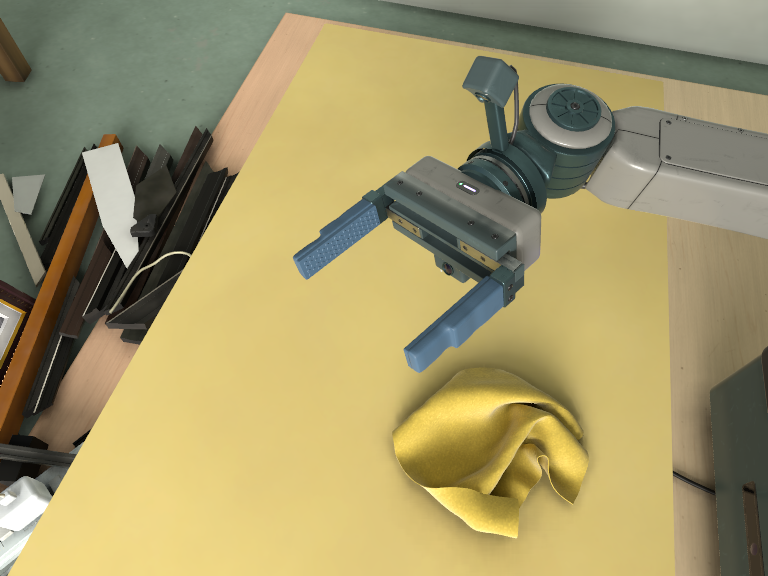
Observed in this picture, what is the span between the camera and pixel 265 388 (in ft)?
1.72

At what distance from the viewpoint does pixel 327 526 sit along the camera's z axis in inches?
18.18

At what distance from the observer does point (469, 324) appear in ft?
1.12

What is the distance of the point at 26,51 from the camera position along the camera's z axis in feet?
3.82

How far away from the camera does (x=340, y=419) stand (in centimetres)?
51.1

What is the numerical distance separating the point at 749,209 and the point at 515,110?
19.5 centimetres

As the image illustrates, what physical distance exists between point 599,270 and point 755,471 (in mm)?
280

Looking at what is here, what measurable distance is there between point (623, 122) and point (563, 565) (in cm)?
35.5

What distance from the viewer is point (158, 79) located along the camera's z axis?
3.696ft

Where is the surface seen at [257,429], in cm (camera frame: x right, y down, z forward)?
(-11.6, 13.0, 50.4)

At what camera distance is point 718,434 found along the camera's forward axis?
0.69m

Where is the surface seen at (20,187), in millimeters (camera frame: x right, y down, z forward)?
(-632, -175, 957)

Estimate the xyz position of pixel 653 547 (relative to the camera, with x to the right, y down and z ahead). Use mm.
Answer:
(225, 216, 458)

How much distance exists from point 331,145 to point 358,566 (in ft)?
1.58

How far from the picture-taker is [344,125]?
720 millimetres

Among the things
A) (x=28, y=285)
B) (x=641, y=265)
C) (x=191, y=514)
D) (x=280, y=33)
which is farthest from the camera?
(x=280, y=33)

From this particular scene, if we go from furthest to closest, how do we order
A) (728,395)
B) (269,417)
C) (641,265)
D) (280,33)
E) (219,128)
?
(280,33)
(219,128)
(728,395)
(641,265)
(269,417)

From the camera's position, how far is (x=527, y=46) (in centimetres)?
121.0

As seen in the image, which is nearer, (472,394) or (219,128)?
(472,394)

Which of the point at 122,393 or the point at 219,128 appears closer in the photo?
the point at 122,393

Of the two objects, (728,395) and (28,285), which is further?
(28,285)

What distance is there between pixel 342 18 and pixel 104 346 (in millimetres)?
889

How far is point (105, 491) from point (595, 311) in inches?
19.56
